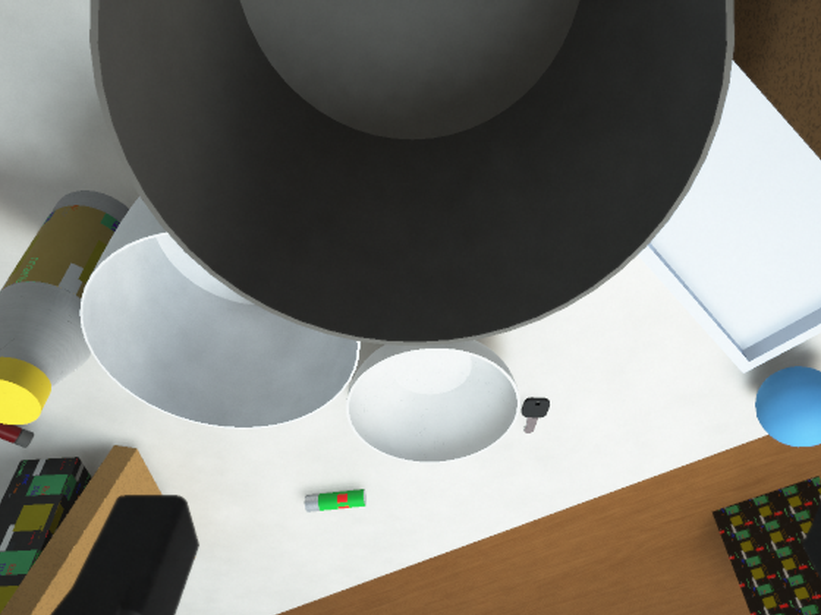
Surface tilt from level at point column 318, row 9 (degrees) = 0
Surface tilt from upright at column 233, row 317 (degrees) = 9
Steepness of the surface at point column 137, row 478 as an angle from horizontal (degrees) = 76
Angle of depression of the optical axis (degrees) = 50
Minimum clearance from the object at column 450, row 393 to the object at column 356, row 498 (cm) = 10.3
